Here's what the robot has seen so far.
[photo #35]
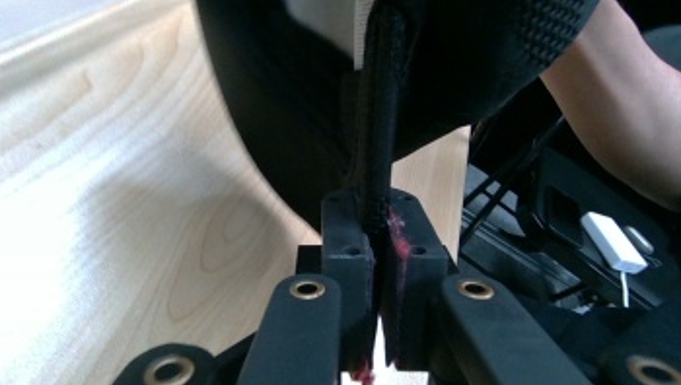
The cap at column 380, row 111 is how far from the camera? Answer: Approx. 83 millimetres.
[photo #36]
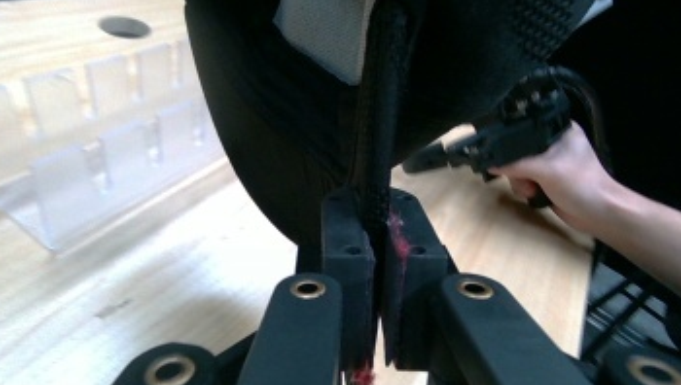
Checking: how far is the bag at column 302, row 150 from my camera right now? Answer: Approx. 133 millimetres.
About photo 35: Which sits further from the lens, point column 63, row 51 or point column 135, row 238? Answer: Point column 63, row 51.
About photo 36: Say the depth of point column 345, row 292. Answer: Approx. 80 millimetres.
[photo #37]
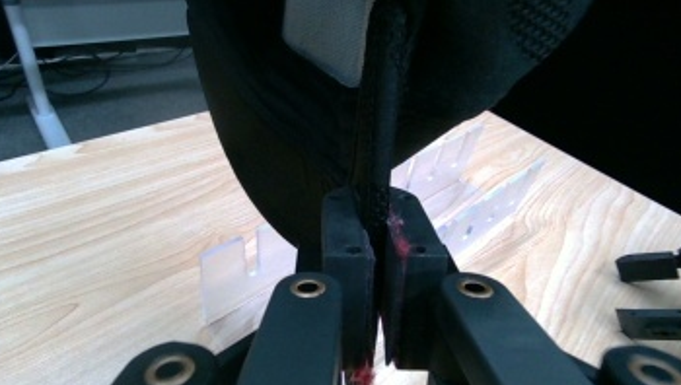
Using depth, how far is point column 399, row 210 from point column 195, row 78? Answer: Approx. 1939 millimetres.
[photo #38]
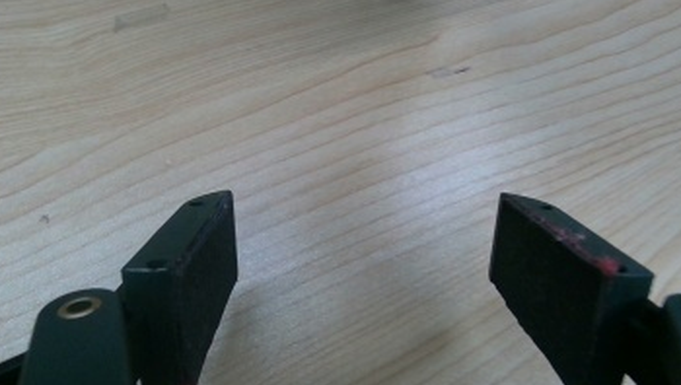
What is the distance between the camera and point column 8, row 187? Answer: Approx. 123 millimetres.
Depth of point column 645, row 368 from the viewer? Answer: Approx. 65 millimetres.
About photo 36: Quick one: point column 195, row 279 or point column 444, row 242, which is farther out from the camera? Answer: Point column 444, row 242.
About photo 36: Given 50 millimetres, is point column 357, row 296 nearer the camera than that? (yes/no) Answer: No.
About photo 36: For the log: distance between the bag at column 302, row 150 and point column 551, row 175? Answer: Approx. 277 millimetres.
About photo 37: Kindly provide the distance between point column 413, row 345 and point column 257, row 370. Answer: Approx. 40 millimetres.
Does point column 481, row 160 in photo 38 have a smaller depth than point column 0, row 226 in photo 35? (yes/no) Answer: Yes.
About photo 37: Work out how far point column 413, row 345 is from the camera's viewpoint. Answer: Approx. 84 millimetres.
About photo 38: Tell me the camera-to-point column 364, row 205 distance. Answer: Approx. 134 millimetres.
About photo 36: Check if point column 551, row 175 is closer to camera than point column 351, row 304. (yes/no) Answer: No.
